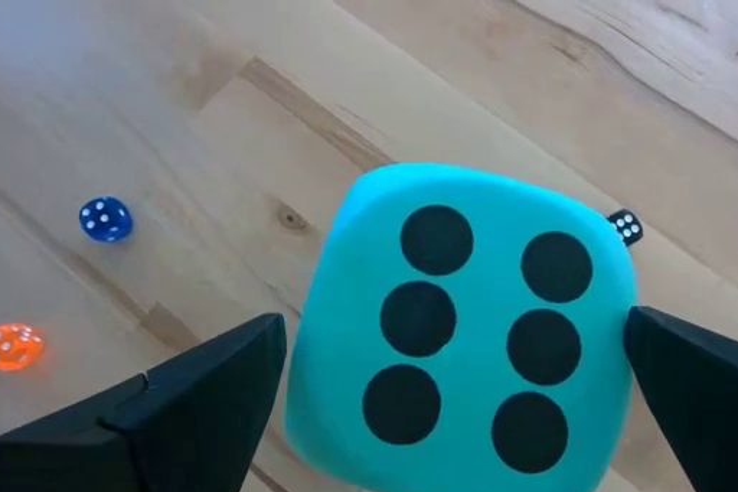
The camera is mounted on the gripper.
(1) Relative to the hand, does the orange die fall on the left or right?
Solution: left
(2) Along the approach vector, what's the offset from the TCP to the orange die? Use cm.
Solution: 6.1 cm
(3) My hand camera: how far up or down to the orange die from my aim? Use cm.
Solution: 4.1 cm down
